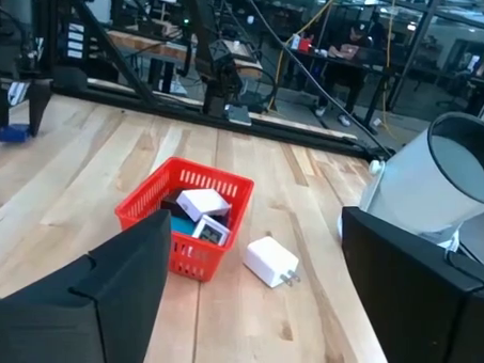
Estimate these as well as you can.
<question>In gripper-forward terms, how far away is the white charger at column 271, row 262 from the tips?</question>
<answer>Approx. 20.2 cm</answer>
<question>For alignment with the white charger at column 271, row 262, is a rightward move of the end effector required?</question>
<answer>Yes</answer>
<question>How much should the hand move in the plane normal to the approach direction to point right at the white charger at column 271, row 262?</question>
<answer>3.1 cm right and 15.9 cm down</answer>
